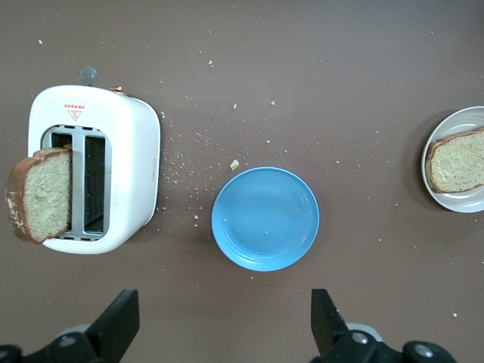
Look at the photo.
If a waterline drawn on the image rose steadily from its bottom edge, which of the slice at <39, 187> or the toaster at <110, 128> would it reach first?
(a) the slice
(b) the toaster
(a) the slice
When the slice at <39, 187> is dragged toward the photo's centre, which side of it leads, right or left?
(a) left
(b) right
(b) right
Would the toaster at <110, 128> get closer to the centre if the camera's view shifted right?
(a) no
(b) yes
(a) no
